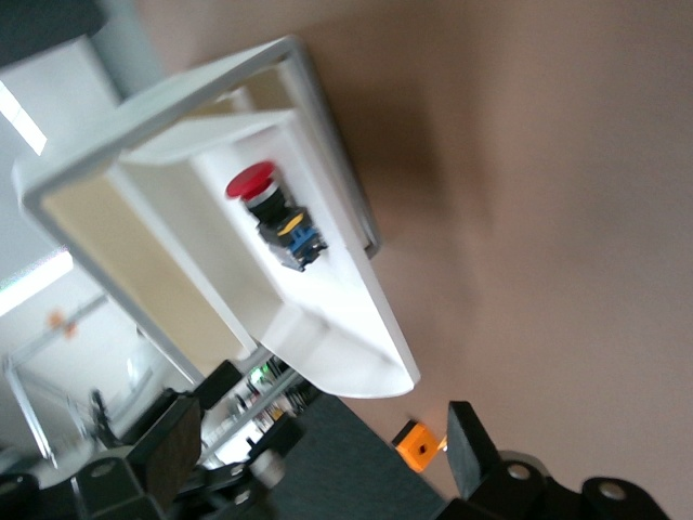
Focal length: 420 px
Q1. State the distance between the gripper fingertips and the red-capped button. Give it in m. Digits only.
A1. 0.174

